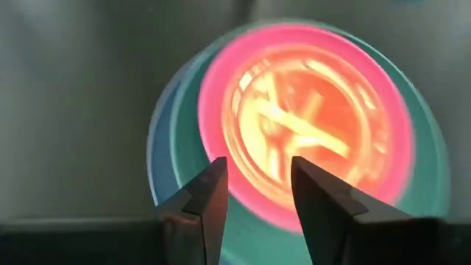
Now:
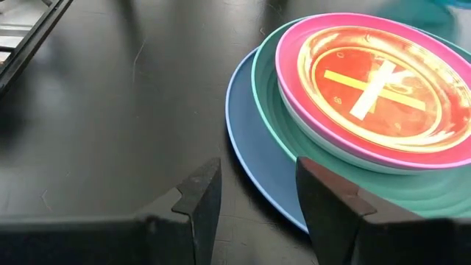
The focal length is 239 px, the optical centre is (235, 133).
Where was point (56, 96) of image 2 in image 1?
out of view
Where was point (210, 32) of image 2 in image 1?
[158, 19]
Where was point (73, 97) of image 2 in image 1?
out of view
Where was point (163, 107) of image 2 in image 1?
[93, 122]
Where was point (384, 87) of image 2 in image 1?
[318, 131]
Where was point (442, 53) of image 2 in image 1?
[389, 97]
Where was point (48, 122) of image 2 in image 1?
out of view
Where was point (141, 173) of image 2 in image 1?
[65, 198]
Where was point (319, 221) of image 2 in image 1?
on the gripper
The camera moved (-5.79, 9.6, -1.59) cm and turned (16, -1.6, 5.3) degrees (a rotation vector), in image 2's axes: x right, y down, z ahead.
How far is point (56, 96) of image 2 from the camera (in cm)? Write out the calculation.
Same point in image 1: out of view, so can't triangulate
Depth: about 25.4 cm
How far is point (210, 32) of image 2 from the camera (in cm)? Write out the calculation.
Same point in image 1: (158, 19)
Lens distortion: small
Without the rotation = (158, 19) rotated by (-16, 1.6, -5.3) degrees = (165, 100)
Shift in y = 100 - 32 = 68 px
Pixels from centre = 100 - 133 = -33 px
Depth = (focal length * move down - pixels from centre * move ahead) / shift = (239 * 9.6 - (-33) * (-1.59)) / 68 = (2294.4 - 52.47) / 68 = 2241.93 / 68 = 33.0 cm
